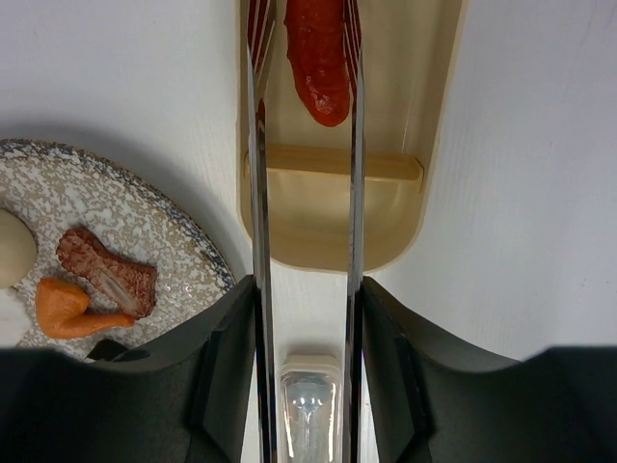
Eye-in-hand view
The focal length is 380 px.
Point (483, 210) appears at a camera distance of 24 cm.
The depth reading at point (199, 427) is 7 cm.
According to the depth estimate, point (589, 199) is 23 cm from the camera.
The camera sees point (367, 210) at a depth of 24 cm.
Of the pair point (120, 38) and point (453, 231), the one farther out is point (453, 231).
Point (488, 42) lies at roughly 20 cm from the camera.
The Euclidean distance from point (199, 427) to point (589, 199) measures 26 cm.
